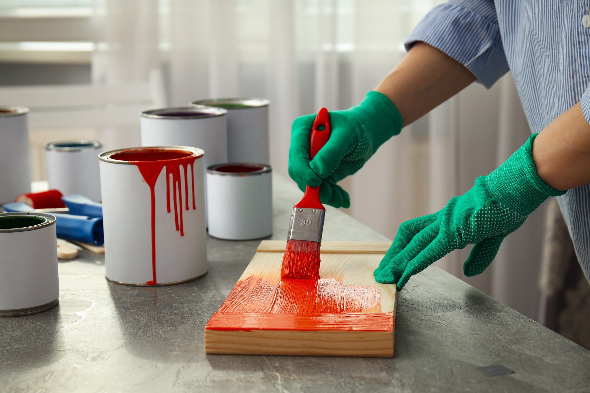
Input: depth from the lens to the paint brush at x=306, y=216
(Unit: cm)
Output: roughly 92.5 centimeters
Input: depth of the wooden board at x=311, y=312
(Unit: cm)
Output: roughly 79.9 centimeters
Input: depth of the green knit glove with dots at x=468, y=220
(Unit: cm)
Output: roughly 89.0 centimeters
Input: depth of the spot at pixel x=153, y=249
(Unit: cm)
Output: roughly 90.9 centimeters
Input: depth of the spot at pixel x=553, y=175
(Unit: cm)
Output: roughly 86.2 centimeters
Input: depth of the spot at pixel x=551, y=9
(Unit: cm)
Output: roughly 96.6 centimeters
